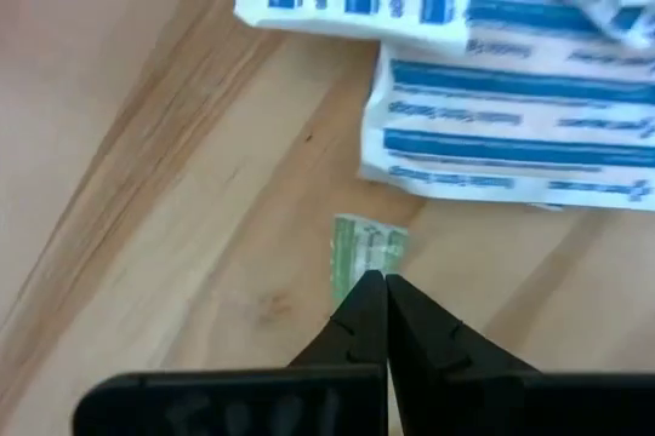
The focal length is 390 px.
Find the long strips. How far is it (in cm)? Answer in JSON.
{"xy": [519, 133], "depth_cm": 10.9}
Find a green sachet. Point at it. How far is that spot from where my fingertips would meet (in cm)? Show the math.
Where the fingertips would meet: pixel (389, 290), depth ≈ 11.0 cm
Green sachet: pixel (365, 247), depth ≈ 12.3 cm
Ahead = object depth - fingertip depth = 12.3 - 11.0 = 1.3 cm
Right of the fingertips ≈ -0.6 cm
Down from the fingertips ≈ -1.1 cm
Total distance = √(ahead² + right² + down²) = √(1.3² + (-0.6)² + (-1.1)²) = 1.8 cm
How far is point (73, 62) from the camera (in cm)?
10.3
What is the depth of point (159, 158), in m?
0.11
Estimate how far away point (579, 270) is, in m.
0.13
